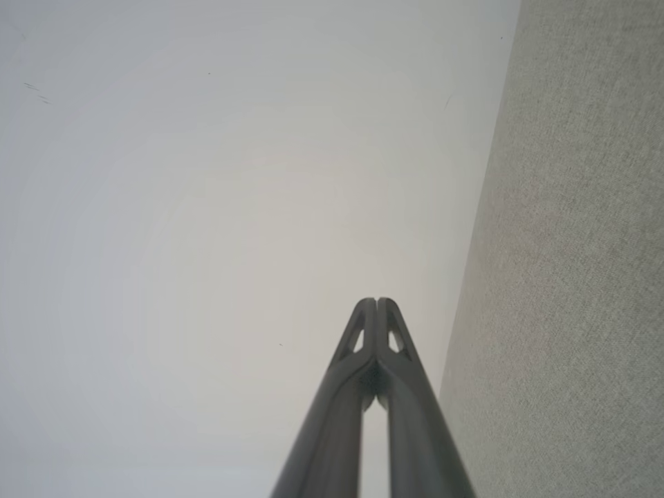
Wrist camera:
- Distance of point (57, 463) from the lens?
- 34.2 inches
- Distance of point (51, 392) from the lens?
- 30.8 inches
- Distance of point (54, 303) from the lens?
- 26.1 inches
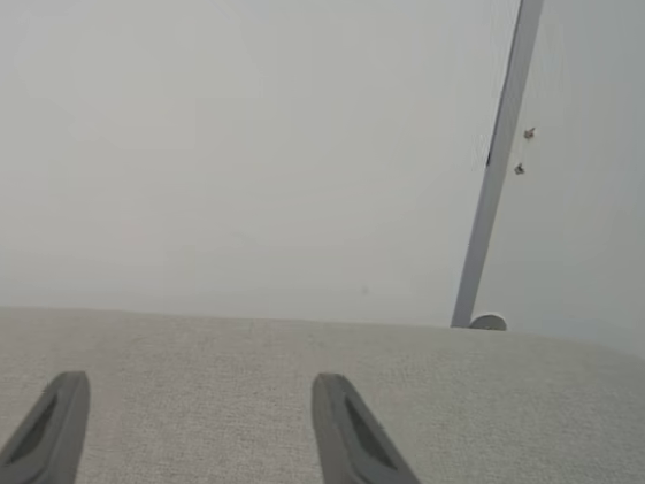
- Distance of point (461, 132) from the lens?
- 24.2 inches
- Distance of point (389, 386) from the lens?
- 15.8 inches
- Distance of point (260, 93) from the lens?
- 23.1 inches
